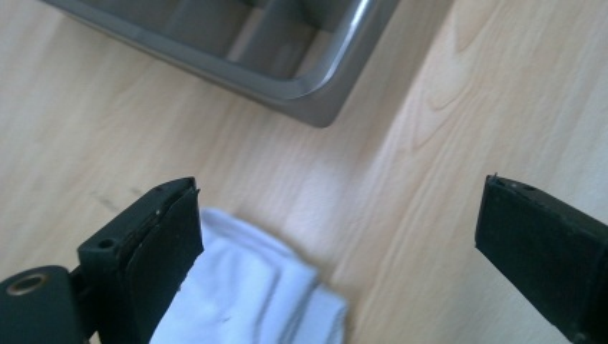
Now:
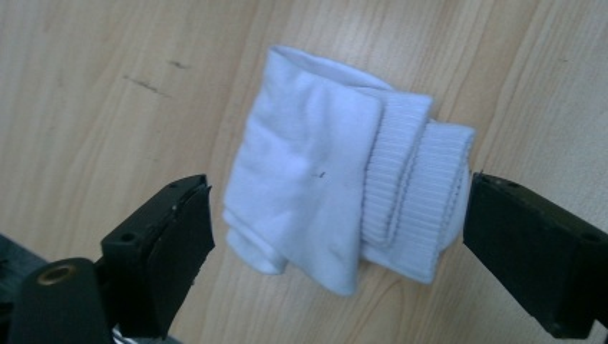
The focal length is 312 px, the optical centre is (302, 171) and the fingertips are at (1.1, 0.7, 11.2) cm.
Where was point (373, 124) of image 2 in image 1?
[268, 288]
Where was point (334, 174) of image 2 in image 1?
[237, 319]
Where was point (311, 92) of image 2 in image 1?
[223, 255]
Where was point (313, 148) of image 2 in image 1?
[221, 297]
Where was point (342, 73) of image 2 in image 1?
[252, 237]
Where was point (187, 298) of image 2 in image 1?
out of view
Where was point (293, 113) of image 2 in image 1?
[208, 269]
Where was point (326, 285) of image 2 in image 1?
out of view
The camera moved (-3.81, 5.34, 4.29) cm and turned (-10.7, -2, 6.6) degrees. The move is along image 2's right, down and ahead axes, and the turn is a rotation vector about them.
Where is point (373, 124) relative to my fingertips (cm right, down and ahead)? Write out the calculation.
Same point in image 1: (268, 288)
Lens distortion: small
With the camera's turn undone = (268, 288) rotated by (10.7, 2, -6.6) degrees = (290, 227)
Parallax in y = 227 − 124 = 103 px
Pixels from centre = 227 − 171 = 56 px
Depth = (focal length × move down − pixels from centre × move ahead) / parallax = (312 × 5.34 − 56 × 4.29) / 103 = (1666.08 − 240.24) / 103 = 1425.84 / 103 = 13.8 cm
Right of the camera = (x − centre x) × depth / focal length = (373 − 302) × 13.8 / 312 = 3.1 cm
Down from the camera = (y − centre y) × depth / focal length = (124 − 171) × 13.8 / 312 = -2.1 cm
From the fingertips = (right, down, depth) − fingertips = (3.1, -2.1, 13.8) − (1.1, 0.7, 11.2) = (2.0, -2.8, 2.6) cm
Between the fingers? no
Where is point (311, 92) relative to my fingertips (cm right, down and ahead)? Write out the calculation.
Same point in image 1: (223, 255)
Lens distortion: small
With the camera's turn undone = (223, 255) rotated by (10.7, 2, -6.6) degrees = (243, 202)
Parallax in y = 202 − 92 = 110 px
Pixels from centre = 202 − 171 = 31 px
Depth = (focal length × move down − pixels from centre × move ahead) / parallax = (312 × 5.34 − 31 × 4.29) / 110 = (1666.08 − 132.99) / 110 = 1533.09 / 110 = 13.9 cm
Right of the camera = (x − centre x) × depth / focal length = (311 − 302) × 13.9 / 312 = 0.4 cm
Down from the camera = (y − centre y) × depth / focal length = (92 − 171) × 13.9 / 312 = -3.5 cm
From the fingertips = (right, down, depth) − fingertips = (0.4, -3.5, 13.9) − (1.1, 0.7, 11.2) = (-0.7, -4.2, 2.7) cm
Between the fingers? no
